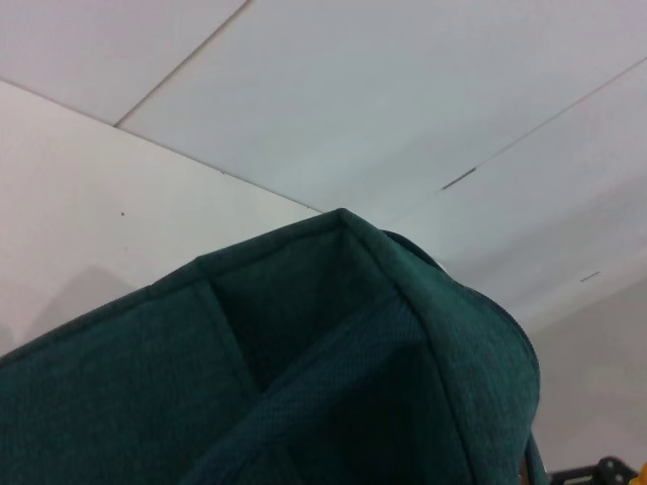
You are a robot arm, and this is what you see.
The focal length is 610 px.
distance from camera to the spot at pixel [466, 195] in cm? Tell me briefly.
Approximately 74.1 cm.
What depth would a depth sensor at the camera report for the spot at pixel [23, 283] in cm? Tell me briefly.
Its depth is about 31.7 cm.
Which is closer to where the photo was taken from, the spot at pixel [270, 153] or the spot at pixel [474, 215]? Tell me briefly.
The spot at pixel [270, 153], by the look of it.
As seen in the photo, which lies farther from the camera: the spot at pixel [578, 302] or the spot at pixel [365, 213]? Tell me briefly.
The spot at pixel [578, 302], by depth.
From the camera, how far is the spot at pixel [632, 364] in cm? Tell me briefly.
The spot at pixel [632, 364] sits about 156.8 cm away.
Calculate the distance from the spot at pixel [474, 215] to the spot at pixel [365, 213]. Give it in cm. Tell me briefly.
roughly 18.8 cm
